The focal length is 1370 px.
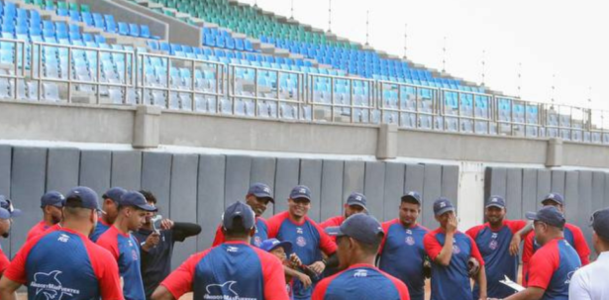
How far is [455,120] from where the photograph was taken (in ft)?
116

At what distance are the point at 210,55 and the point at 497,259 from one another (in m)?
23.4

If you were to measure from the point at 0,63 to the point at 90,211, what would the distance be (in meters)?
18.9

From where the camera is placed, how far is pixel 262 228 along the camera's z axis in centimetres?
1308

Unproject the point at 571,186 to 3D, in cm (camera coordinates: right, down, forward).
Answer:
(756, 103, 3843)

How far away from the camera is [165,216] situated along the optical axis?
2645cm

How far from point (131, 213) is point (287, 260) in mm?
2022

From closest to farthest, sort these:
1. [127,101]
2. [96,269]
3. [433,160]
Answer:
[96,269]
[127,101]
[433,160]

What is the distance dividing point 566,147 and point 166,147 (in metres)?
15.9

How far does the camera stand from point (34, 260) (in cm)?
844

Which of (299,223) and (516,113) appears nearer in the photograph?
(299,223)

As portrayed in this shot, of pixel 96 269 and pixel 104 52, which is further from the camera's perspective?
pixel 104 52

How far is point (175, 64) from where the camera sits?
33078mm

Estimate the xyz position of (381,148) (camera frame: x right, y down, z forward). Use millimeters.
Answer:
(1819, -47, 32221)

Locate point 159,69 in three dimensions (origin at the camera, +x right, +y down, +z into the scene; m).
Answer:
(-3.02, -1.67, 28.88)

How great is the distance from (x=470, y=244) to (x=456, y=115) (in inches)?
831

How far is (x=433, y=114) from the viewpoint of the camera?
1361 inches

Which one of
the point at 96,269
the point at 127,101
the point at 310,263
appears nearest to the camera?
the point at 96,269

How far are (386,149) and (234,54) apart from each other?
8.08 m

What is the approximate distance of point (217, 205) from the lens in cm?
2771

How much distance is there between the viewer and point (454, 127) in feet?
116

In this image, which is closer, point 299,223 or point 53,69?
point 299,223

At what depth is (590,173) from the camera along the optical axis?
3941 centimetres
